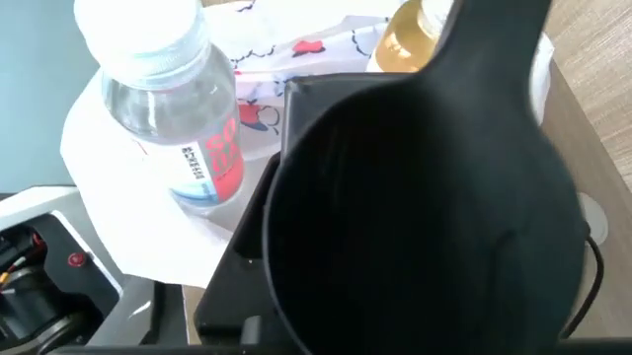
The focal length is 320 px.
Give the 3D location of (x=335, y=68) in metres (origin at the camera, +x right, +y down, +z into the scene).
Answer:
(0.019, -0.100, 0.298)

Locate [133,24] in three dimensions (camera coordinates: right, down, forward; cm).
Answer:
(-6.1, -5.1, 10.7)

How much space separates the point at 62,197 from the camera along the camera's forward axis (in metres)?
0.744

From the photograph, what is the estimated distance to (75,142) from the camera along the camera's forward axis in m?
0.181

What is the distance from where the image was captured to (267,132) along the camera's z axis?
0.971 ft

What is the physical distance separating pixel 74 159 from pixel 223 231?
121 millimetres

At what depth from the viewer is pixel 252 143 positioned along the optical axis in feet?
0.957

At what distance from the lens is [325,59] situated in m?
0.292

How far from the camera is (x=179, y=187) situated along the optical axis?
0.648 ft

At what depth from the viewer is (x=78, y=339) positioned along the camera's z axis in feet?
2.264

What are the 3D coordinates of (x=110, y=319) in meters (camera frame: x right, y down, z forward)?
(-0.434, 0.306, 0.671)

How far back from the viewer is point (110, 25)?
10.5 centimetres

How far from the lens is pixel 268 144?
0.965 feet
